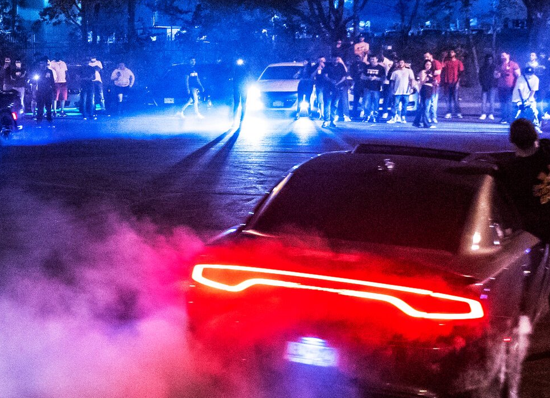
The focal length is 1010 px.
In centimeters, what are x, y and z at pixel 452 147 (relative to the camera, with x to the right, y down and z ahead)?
(316, -92, 1831)

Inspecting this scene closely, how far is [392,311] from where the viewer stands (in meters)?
4.68

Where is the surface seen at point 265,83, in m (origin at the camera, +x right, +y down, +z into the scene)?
(-0.28, -3.14, 27.61)

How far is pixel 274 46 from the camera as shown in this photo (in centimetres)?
4661

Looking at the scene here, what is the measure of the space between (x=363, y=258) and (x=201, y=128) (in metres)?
21.3

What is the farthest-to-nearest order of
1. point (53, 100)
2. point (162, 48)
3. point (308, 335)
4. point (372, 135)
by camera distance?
point (162, 48) → point (53, 100) → point (372, 135) → point (308, 335)

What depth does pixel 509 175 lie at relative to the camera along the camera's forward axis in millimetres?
6474

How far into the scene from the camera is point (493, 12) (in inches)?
1553

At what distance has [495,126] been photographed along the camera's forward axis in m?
24.4

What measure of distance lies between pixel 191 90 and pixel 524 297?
27.5 m

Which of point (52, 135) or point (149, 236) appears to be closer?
point (149, 236)

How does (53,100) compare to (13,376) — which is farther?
(53,100)

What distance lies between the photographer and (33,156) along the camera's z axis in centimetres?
1883

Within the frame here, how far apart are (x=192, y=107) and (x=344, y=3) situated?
12.5 m

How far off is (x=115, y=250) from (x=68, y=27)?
5227 centimetres

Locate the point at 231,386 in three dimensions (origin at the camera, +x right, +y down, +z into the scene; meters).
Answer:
(-0.24, 1.02, 5.40)

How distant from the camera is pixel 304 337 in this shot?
4769 mm

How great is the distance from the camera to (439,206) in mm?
5434

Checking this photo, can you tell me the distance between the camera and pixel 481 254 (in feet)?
16.9

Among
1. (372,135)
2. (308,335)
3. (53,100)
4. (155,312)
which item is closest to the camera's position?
(308,335)

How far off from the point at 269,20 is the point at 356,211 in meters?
44.1

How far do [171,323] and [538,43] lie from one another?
33157 mm

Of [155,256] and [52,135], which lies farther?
[52,135]
